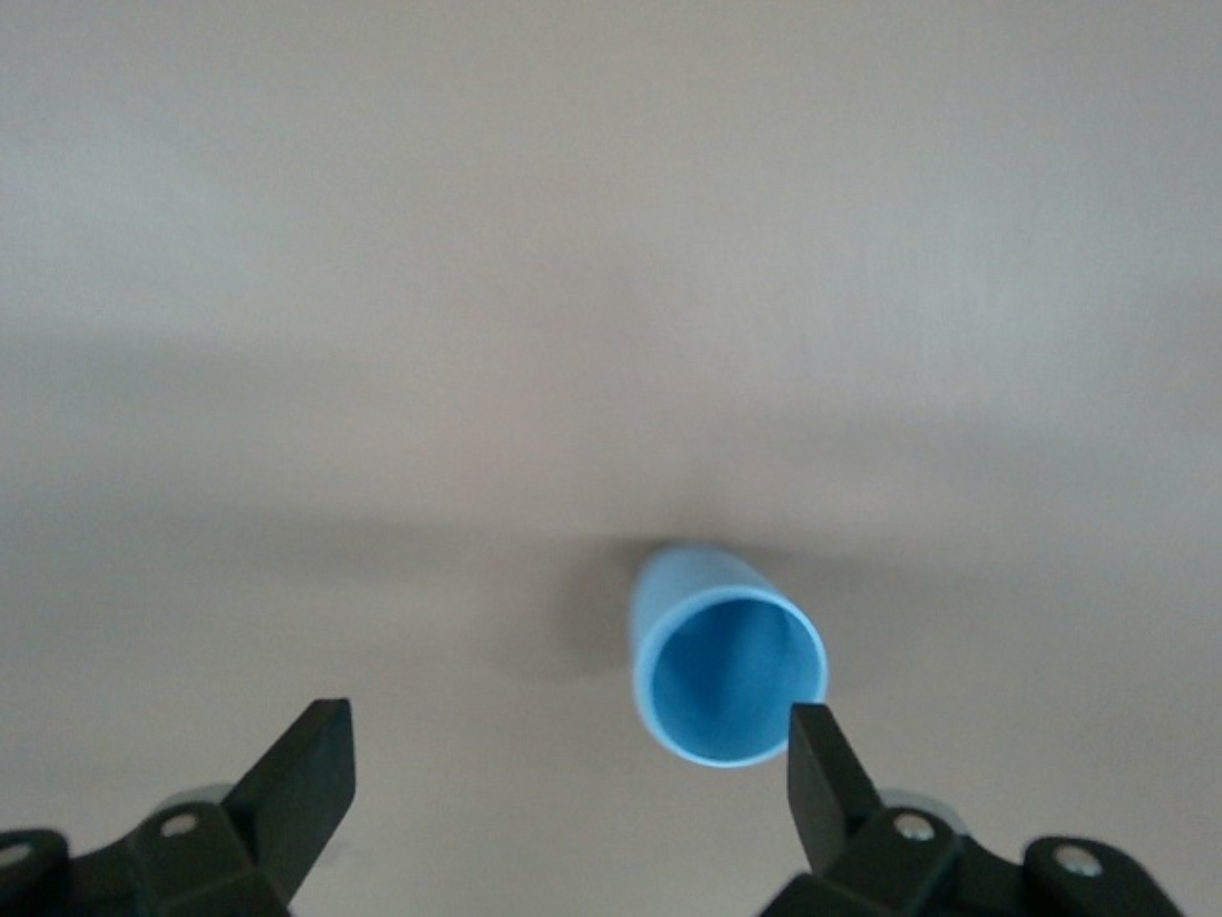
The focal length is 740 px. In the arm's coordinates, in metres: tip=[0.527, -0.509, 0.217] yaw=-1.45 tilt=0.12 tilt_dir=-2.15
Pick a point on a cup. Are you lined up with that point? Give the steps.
Cup: at (728, 654)
Where the gripper would land: (556, 521)
Error right in the picture ~ 0.082 m
Error up in the picture ~ -0.064 m
Picture right, in the arm's axes = (cos(yaw), sin(yaw)) = (cos(-1.45), sin(-1.45)) = (0.121, -0.993)
Picture up, in the arm's axes = (-sin(yaw), cos(yaw)) = (0.993, 0.121)
Move = error right * picture right + error up * picture up = 0.082 * (0.121, -0.993) + (-0.064) * (0.993, 0.121) = (-0.054, -0.089) m
Goal = tip + move = (0.527, -0.509) + (-0.054, -0.089) = (0.473, -0.598) m
Length of the move = sqrt((-0.054)**2 + (-0.089)**2) = 0.104 m
Lined up (within 0.02 m)? 0.104 >= 0.02, so no
